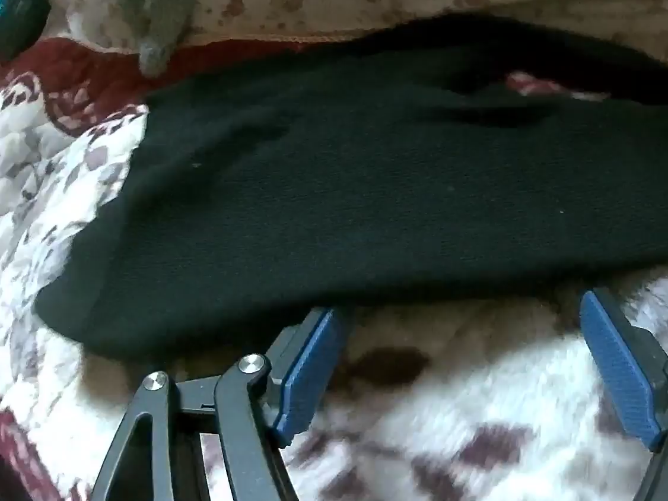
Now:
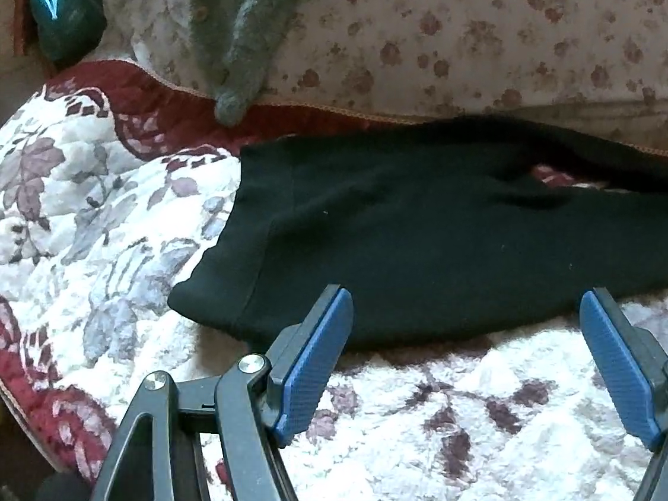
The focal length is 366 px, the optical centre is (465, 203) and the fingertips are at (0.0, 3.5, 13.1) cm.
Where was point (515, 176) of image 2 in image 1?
[477, 86]
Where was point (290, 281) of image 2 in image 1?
[148, 258]
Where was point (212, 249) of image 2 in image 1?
[81, 232]
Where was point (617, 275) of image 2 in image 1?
[629, 227]
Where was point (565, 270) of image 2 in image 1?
[552, 218]
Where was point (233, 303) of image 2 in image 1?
[85, 298]
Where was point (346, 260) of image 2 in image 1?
[226, 219]
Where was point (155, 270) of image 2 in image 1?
[49, 266]
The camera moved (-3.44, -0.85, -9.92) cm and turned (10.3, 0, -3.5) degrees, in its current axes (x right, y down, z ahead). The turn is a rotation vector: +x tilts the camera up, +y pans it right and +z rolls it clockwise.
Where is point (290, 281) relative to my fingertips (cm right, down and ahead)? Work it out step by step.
Match in image 1: (148, 258)
Lens distortion: too large to triangulate
Depth ≈ 20.7 cm
Right of the camera ≈ -11.0 cm
Down from the camera ≈ 4.9 cm
From the fingertips = (right, down, depth) - fingertips = (-11.0, 4.9, 20.7) - (0.0, 3.5, 13.1) = (-11.0, 1.4, 7.6) cm
Would the fingertips close on that exact spot? no
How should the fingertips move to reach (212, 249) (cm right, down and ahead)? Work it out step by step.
Match in image 1: (81, 232)
Lens distortion: too large to triangulate
Depth ≈ 21.2 cm
Right of the camera ≈ -17.9 cm
Down from the camera ≈ 3.3 cm
From the fingertips = (right, down, depth) - fingertips = (-17.9, 3.3, 21.2) - (0.0, 3.5, 13.1) = (-17.9, -0.2, 8.1) cm
Would the fingertips close on that exact spot? no
